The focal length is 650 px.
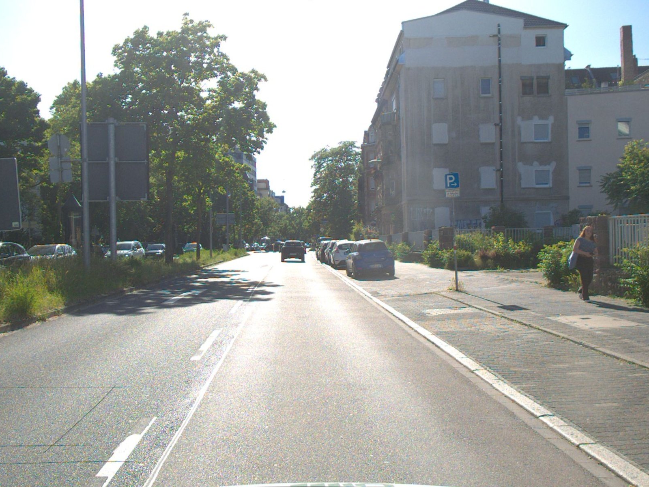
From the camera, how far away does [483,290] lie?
1801 cm

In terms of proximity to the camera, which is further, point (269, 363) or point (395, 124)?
point (395, 124)

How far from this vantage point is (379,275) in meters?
28.0

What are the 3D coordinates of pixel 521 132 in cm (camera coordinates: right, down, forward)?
(1651, -883, 5531)

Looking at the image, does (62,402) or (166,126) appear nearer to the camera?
(62,402)

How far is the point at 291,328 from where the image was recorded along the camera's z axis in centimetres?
1155

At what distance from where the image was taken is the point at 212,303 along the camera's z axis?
15.7 metres

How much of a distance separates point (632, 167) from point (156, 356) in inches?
1138

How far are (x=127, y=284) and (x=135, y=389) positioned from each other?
13.6 meters

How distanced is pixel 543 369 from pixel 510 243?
2177 cm

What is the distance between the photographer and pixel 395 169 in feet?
205

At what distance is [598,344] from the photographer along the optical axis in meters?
9.12

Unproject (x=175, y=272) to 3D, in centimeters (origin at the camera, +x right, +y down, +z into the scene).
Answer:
(-634, 116, 2761)

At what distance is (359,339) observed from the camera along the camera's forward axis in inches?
412

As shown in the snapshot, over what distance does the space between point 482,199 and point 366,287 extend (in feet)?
117

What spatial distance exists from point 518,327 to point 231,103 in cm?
2118

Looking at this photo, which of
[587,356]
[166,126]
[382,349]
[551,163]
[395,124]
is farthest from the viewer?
[395,124]

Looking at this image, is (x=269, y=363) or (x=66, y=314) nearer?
(x=269, y=363)

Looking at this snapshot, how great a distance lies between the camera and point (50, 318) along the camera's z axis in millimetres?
12631

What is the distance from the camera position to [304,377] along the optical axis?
293 inches

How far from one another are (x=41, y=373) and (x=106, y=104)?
22290 millimetres

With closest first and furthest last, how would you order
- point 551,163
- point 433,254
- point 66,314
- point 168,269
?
point 66,314 < point 168,269 < point 433,254 < point 551,163

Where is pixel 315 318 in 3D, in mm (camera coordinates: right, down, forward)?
(-182, 1438, 13174)
